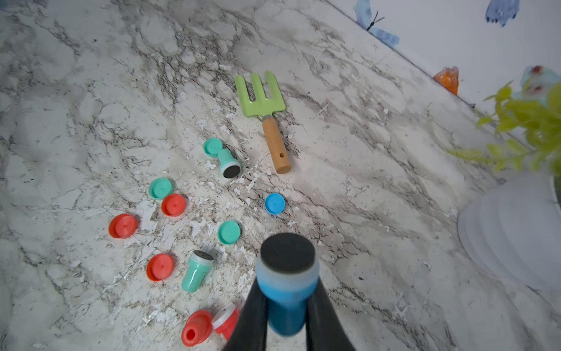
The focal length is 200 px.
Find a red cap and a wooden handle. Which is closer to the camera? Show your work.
Red cap: at (123, 224), depth ≈ 23.3 cm
Wooden handle: at (279, 155), depth ≈ 26.1 cm
Depths: 23.3 < 26.1
Answer: red cap
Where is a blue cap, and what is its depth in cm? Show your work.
Location: (275, 200)
Edges: (270, 194), (279, 213)
Size in the image = √((279 - 270)² + (213 - 194)²) = 21 px
Actual size ≈ 2.6 cm
Depth = focal length × actual size / size in the image = 200 × 2.6 / 21 = 24.8 cm
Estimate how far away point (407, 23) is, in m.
0.395
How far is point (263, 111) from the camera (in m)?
0.311
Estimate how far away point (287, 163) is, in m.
0.257
